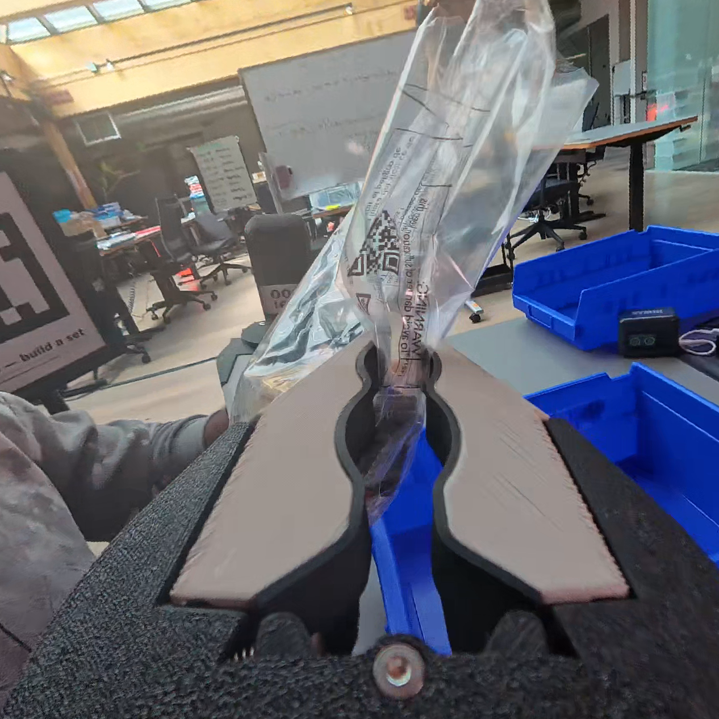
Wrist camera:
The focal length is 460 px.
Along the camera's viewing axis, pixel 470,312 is 270.3 cm out.
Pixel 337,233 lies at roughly 20.6 cm from the camera.
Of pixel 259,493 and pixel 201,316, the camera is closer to pixel 259,493.
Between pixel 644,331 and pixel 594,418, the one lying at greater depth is pixel 644,331.
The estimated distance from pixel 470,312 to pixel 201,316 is 288.8 cm.
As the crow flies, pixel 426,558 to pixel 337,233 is 32.1 cm.
